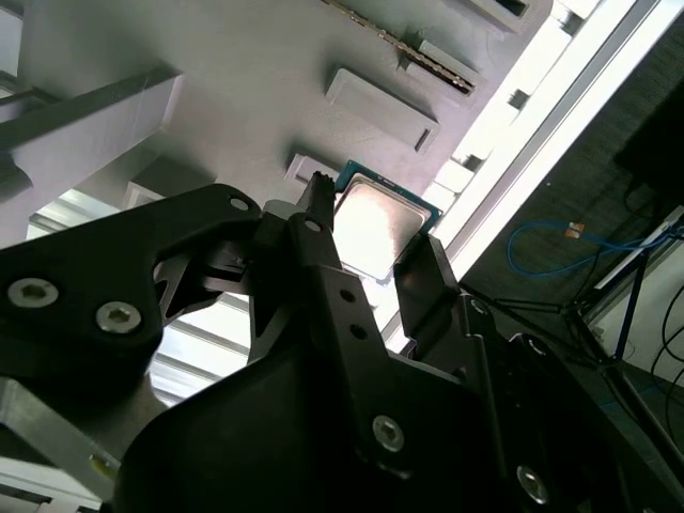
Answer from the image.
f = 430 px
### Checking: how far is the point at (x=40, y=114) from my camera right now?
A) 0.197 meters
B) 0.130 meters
B) 0.130 meters

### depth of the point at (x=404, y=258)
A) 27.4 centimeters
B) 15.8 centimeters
B) 15.8 centimeters

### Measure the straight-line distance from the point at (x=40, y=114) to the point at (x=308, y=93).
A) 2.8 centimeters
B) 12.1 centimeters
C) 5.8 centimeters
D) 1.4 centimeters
B) 12.1 centimeters

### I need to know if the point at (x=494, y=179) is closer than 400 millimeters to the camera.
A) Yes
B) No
A) Yes

